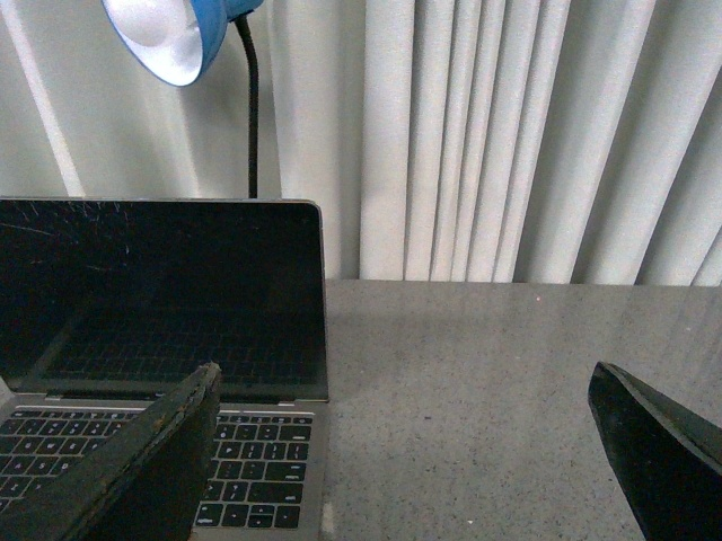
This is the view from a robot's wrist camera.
- How far back from the lens is point column 590, row 47? Round it. Tell me briefly.
- 48 cm.
- How far does the camera sit from point column 67, row 290? Round it. Tell me briefly.
- About 35 cm.
- If you measured from the camera, would point column 485, row 174 or point column 373, row 506 be closer? Answer in a sentence.
- It looks like point column 373, row 506 is nearer.
- In three-dimensional space, how far apart are point column 475, row 517 and point column 485, row 174? Round it. Tell me briefly.
- 37 cm or so.
- Judging from the image, how far is point column 590, row 47 from point column 373, row 506? Round it. Tell me briefly.
- approx 50 cm
- Measure the straight-line distance from point column 195, row 210 to point column 67, row 290. Round it. Tell me briefly.
- Around 14 cm.
- Camera distance of point column 475, row 517? Round it. Tell me briefly.
- Somewhere near 33 cm.
